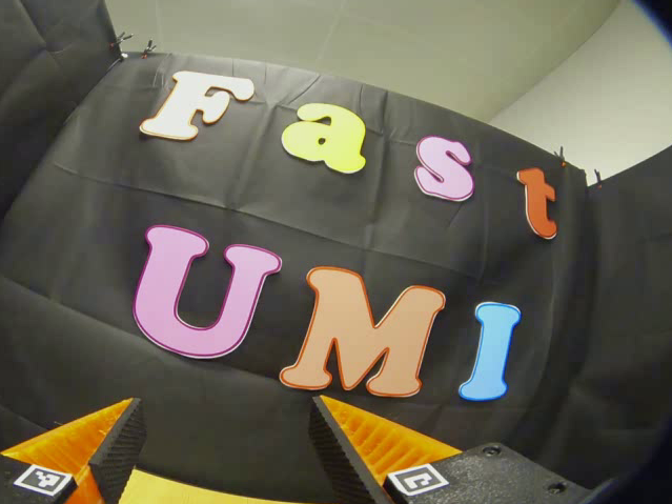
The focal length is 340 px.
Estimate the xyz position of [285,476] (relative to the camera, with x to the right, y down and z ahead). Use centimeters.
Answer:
(-5.7, 52.8, 54.6)

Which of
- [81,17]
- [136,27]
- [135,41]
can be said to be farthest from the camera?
[136,27]

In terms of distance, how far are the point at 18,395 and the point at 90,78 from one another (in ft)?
3.497

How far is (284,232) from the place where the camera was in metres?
0.731

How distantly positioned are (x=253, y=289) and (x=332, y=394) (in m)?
0.301

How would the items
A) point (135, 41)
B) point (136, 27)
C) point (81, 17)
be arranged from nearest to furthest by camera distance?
point (81, 17) < point (135, 41) < point (136, 27)

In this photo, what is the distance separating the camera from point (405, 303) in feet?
2.468

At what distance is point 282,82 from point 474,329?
0.962 metres

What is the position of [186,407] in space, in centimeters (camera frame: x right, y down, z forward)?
(-26.8, 35.7, 54.4)

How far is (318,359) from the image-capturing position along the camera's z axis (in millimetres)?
649

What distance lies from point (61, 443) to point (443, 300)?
0.805 meters

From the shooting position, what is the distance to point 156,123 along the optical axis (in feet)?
2.434

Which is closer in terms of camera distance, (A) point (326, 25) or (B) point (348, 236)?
(B) point (348, 236)

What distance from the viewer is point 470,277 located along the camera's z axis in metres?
0.844

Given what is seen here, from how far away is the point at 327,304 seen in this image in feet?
2.271

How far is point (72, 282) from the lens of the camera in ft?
1.808

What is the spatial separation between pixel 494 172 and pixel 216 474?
1.212 metres

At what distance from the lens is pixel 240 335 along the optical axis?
0.626 metres

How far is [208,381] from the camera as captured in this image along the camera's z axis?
577 millimetres

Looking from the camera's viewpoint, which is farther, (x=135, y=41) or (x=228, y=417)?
(x=135, y=41)

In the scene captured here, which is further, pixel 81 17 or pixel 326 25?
pixel 326 25

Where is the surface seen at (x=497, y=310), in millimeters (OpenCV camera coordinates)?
(474, 185, 862)

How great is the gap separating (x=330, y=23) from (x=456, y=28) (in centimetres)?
86.3
